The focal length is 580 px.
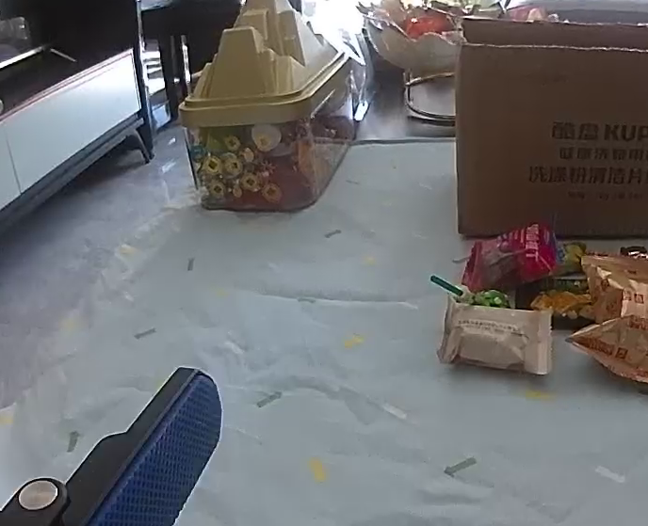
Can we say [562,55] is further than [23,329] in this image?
No

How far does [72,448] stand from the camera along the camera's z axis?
29.0 centimetres

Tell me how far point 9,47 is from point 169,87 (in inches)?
31.87

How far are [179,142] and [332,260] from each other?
1.83 m

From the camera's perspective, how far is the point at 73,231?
1.54 metres

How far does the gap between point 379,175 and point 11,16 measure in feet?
6.17

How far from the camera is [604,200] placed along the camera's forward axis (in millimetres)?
392

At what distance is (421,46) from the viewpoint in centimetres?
65.4

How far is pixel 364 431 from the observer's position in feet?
0.93

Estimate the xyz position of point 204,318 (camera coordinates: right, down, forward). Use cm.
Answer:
(-8.1, 3.8, 38.6)

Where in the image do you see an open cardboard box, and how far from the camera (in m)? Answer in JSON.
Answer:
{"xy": [602, 135], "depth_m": 0.367}

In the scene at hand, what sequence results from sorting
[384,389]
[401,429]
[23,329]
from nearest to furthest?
[401,429] < [384,389] < [23,329]

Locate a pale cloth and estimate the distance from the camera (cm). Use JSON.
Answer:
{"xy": [372, 471], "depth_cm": 26.1}

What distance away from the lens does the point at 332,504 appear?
0.25m

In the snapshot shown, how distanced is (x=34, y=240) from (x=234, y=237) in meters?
1.29

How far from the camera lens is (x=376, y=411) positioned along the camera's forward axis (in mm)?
295

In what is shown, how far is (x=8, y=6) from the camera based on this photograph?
1.74 metres

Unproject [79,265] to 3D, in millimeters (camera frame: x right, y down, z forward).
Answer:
(-619, 18, 1367)

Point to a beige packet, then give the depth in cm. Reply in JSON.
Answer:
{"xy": [495, 337], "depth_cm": 30.1}

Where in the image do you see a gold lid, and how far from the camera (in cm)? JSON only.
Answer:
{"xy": [262, 74], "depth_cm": 47.1}

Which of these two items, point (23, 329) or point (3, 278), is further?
point (3, 278)
